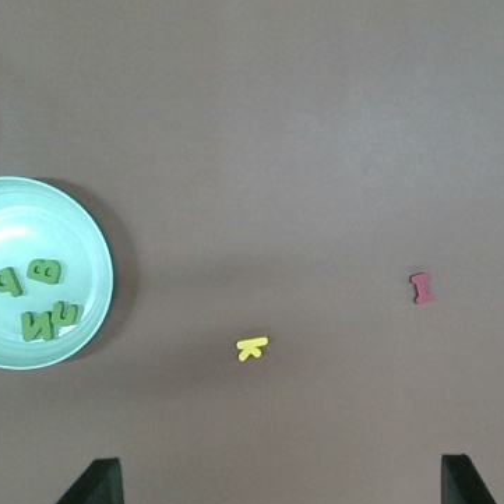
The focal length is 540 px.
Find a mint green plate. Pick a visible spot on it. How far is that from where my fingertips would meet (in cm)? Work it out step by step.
Where the fingertips would meet: pixel (282, 464), depth ≈ 16.4 cm
Mint green plate: pixel (0, 222), depth ≈ 55.6 cm
Ahead = object depth − fingertip depth = 55.6 − 16.4 = 39.2 cm
Right of the fingertips ≈ -31.8 cm
Down from the fingertips ≈ -10.6 cm
Straight-line distance = √(ahead² + right² + down²) = √(39.2² + (-31.8)² + (-10.6)²) = 51.6 cm
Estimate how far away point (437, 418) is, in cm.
61.0
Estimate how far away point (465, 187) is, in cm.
57.7
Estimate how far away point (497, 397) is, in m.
0.609
